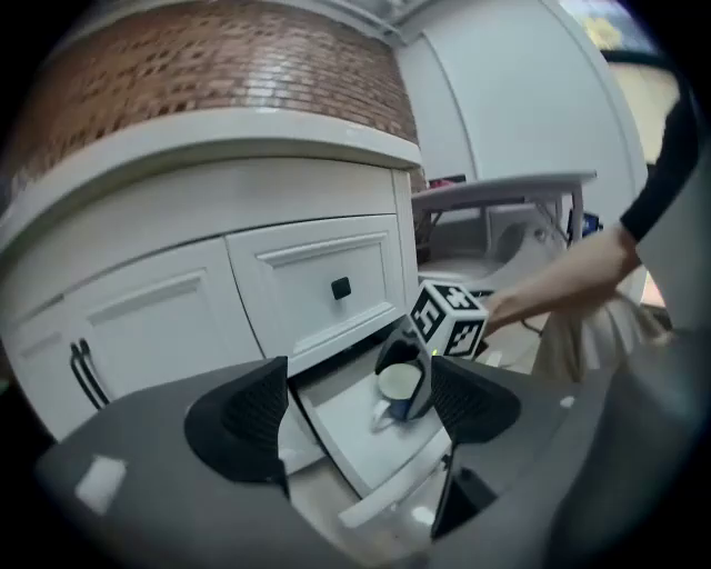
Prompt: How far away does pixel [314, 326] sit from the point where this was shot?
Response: 253mm

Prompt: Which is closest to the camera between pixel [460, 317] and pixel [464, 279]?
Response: pixel [460, 317]

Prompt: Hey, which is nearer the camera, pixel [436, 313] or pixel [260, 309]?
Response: pixel [436, 313]

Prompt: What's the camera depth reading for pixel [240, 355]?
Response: 189mm

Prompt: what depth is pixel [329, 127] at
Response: 179mm

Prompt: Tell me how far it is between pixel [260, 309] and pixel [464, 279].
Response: 586mm

